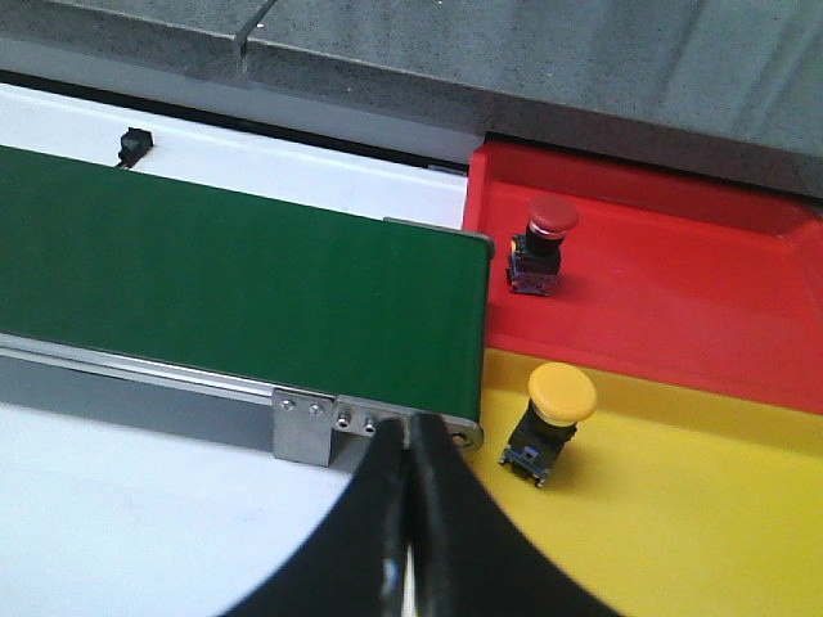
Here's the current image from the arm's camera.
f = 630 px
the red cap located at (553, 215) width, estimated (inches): 1.4
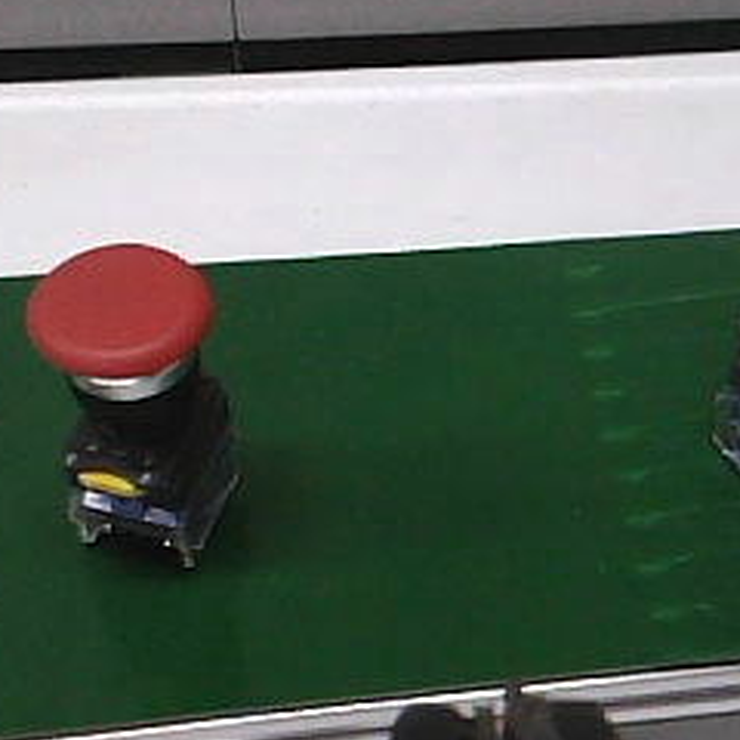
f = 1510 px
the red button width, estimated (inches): 1.5
